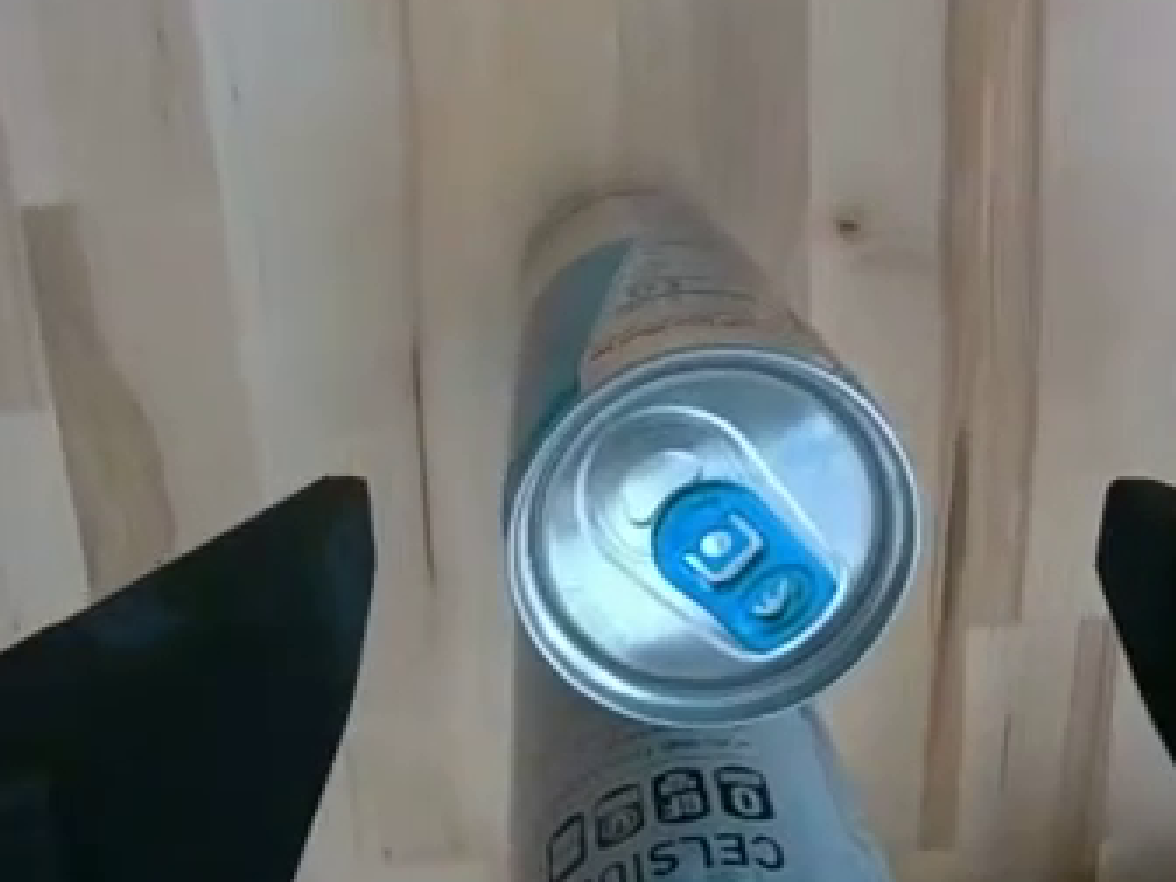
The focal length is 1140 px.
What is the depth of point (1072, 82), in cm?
26.6
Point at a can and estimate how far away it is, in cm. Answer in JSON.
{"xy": [708, 495], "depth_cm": 13.9}
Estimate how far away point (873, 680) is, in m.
0.305
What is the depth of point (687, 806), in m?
0.153
